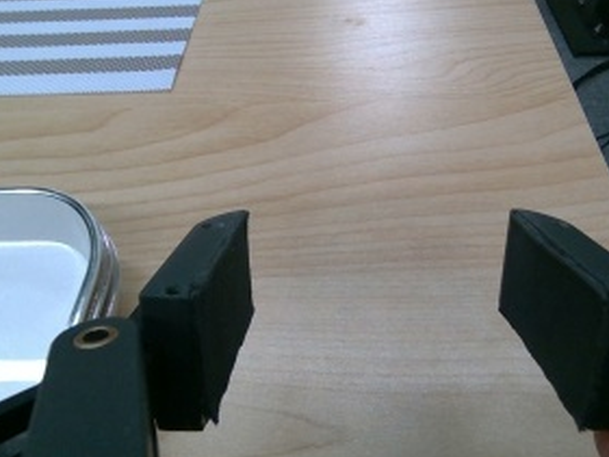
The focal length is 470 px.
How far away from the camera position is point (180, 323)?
2.76 inches

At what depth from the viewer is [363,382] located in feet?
0.448

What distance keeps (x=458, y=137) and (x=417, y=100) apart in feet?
0.089

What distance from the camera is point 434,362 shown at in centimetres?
13.7

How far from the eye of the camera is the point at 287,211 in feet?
0.569

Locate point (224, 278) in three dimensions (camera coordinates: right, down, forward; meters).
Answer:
(-0.014, 0.009, 0.083)

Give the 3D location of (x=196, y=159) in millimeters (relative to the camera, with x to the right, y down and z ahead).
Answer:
(-43, -28, 193)

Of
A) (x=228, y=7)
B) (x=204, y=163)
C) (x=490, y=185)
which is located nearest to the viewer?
(x=490, y=185)

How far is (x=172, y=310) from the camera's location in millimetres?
70

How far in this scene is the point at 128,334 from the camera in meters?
0.069

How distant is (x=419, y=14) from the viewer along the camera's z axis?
23.5 centimetres

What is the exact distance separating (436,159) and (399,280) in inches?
2.19

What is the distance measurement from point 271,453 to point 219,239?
0.237 feet

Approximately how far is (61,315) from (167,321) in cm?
10.3

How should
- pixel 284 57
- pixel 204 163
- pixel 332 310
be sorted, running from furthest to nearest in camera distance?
pixel 284 57
pixel 204 163
pixel 332 310

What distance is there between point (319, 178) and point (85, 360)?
0.126m

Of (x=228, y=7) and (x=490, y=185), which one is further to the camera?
(x=228, y=7)

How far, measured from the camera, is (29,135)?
210mm

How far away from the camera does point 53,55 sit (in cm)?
24.3

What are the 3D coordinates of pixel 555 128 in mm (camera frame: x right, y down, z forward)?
(102, -40, 183)

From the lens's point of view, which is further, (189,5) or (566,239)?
(189,5)

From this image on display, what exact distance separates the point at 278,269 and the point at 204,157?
62 mm

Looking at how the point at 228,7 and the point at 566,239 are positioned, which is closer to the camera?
the point at 566,239
